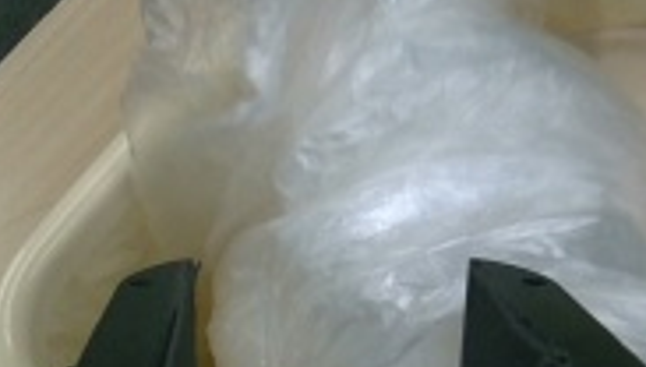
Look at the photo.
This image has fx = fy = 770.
Input: Which is the closer of the two, the point at <368, 319> or the point at <485, 58>?
Output: point at <368, 319>
Input: What is the distance between the point at <633, 97> and the point at <54, 227>, measured point to point? (Unit: cm) Just the number.
Output: 12.1
Input: In terms of depth, which comes first from the camera: the point at <298, 100> or the point at <633, 97>?
Output: point at <298, 100>
Input: Is the point at <626, 29> less than 30 cm away from where the picture was taken?
Output: Yes.
Input: Straight-line distance, the point at <298, 100> to the point at <368, 319>? (Unit: cm) Just the number.
Output: 4.9
